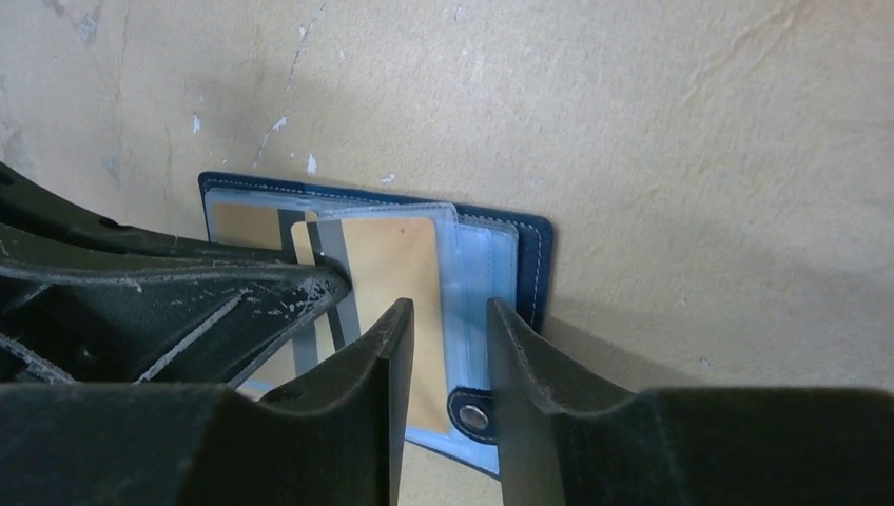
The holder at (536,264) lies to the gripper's right.
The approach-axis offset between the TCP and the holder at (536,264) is 8mm.
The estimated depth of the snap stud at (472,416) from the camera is 170mm.
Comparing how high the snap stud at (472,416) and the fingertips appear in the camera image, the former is lower.
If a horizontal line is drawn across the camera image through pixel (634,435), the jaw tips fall above it.
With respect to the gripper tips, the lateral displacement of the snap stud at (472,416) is 8mm to the right.
